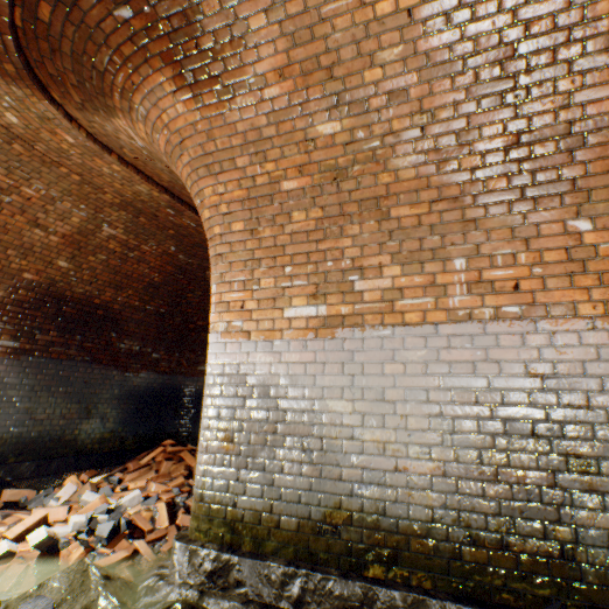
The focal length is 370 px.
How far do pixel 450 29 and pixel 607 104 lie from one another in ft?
3.68

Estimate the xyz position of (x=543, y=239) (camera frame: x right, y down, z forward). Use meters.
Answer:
(1.62, -0.44, 2.42)

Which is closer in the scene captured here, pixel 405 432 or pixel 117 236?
pixel 405 432

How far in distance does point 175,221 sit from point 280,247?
402 centimetres

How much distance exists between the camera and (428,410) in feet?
8.32

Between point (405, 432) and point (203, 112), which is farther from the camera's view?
point (203, 112)

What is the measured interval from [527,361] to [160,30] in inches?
146

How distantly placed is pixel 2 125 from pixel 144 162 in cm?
148

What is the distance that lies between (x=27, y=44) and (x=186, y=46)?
66.3 inches

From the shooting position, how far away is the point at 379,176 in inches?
114

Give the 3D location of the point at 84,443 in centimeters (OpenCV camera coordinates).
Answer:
(-407, 259, 731)

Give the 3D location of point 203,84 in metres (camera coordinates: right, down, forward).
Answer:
(-0.85, -1.87, 3.17)

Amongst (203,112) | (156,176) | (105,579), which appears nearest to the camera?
(105,579)

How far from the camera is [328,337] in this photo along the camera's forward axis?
2.97m

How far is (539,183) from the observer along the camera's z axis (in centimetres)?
245

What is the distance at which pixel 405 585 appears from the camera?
234cm

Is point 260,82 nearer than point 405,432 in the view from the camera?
No

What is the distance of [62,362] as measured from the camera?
6.99 meters

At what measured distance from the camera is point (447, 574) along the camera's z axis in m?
2.28

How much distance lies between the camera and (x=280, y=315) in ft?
10.5

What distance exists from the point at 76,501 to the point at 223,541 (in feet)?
7.32

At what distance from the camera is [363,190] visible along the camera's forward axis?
9.74 ft

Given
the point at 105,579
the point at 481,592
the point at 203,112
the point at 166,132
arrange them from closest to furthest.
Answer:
the point at 481,592, the point at 105,579, the point at 203,112, the point at 166,132
